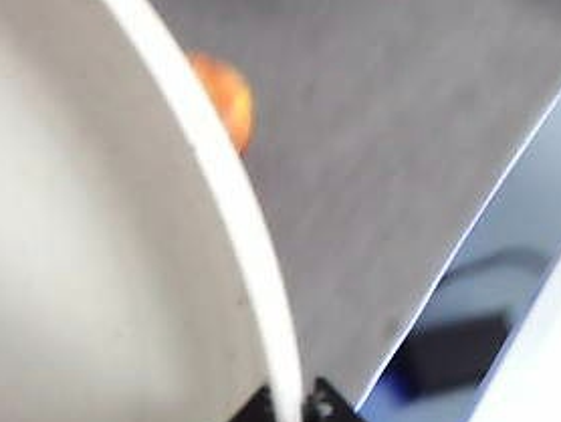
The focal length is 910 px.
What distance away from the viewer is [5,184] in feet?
0.489

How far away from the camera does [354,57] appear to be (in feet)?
1.919

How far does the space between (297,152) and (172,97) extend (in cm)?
42.6

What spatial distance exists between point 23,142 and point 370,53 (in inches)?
18.21

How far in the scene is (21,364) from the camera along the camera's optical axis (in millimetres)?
156

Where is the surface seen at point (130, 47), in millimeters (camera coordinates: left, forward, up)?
(20, 122, 22)

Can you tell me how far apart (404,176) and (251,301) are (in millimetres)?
438

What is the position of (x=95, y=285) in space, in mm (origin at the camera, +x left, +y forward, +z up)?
(30, 147, -12)

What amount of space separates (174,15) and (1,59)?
1.455ft

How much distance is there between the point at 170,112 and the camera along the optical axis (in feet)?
0.398

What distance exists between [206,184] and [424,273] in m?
0.409

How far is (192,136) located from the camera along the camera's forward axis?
0.386ft

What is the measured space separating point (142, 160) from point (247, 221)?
0.028 meters

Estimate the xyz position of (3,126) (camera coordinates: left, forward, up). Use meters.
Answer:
(0.044, 0.147, 0.013)

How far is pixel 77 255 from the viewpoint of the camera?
14.7cm

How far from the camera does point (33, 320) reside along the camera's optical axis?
153 millimetres

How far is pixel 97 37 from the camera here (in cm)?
13.2

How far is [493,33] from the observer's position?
608 mm
